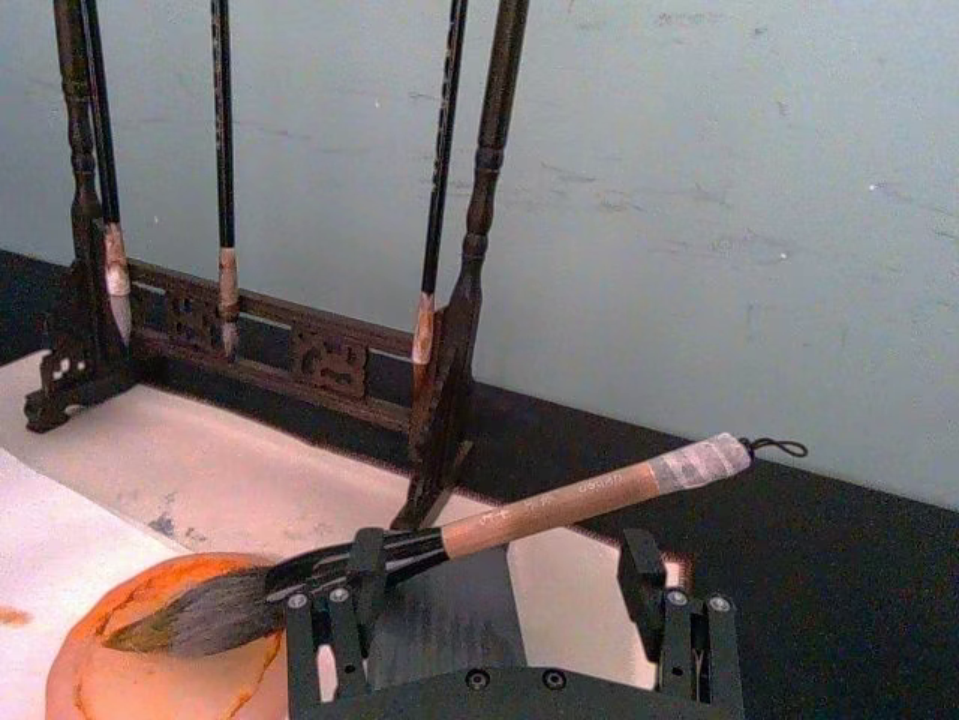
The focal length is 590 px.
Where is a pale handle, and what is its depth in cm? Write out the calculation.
Position in the image: (700, 464)
Opposite edges: (446, 546), (745, 448)
Span in the image = sqrt((745 - 446)^2 + (546 - 448)^2) = 315 px
Actual span: about 11.3 cm
Depth = focal length * actual span / span in the image = 590 * 11.3 / 315 = 21.2 cm
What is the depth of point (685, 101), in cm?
38.6
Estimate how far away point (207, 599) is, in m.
0.226
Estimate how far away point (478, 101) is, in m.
0.431
